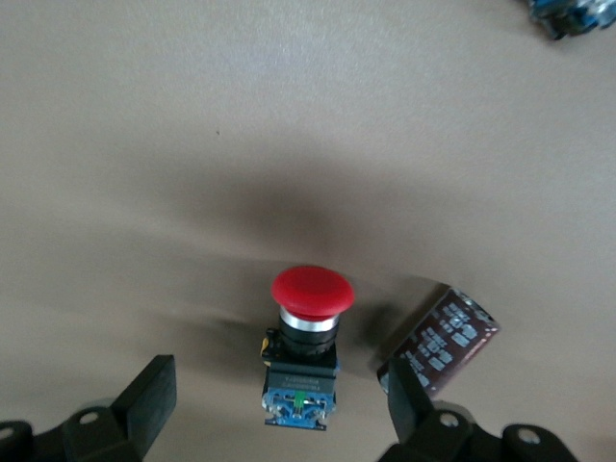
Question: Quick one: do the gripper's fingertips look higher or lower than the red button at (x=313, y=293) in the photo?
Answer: lower

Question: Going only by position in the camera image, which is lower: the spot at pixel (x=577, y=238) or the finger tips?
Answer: the finger tips

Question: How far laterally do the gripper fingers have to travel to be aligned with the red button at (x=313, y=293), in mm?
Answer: 12 to the right

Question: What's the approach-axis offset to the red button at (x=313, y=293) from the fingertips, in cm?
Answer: 0.7

